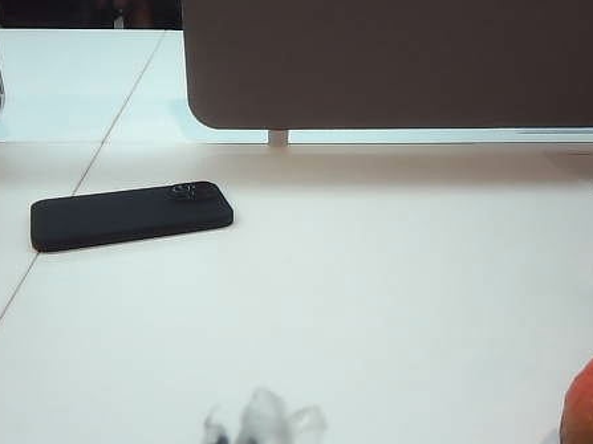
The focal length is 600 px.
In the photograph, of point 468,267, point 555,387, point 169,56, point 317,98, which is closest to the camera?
point 555,387

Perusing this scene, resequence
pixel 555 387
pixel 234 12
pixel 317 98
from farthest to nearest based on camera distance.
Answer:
pixel 317 98
pixel 234 12
pixel 555 387

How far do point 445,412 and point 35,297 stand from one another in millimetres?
279

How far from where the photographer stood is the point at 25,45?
1.149m

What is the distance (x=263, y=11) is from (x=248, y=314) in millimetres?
354

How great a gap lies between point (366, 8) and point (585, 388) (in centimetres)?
47.3

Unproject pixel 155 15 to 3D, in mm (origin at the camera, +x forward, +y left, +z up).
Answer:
(3315, 772, 1137)

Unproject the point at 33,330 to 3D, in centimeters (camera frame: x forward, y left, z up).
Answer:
(38.3, 16.7, -6.9)

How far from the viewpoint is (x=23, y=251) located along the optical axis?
1.545 feet

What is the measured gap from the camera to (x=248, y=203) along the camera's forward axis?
22.06 inches

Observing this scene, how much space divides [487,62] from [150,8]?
2.980 metres

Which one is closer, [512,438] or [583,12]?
[512,438]

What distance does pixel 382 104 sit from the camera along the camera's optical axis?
2.237 feet

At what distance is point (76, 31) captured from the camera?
130.5 cm

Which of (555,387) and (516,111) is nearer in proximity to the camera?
(555,387)

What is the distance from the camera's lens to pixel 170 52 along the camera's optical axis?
3.760 feet

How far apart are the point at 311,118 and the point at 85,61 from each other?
55.5 centimetres

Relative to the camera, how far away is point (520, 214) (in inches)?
21.83

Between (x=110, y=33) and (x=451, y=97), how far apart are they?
86.8 cm

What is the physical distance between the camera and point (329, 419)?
1.057 ft

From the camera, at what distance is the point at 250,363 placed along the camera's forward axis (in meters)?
0.359

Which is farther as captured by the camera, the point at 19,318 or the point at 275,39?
the point at 275,39

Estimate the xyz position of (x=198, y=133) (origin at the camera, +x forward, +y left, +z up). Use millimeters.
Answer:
(737, 120, 109)
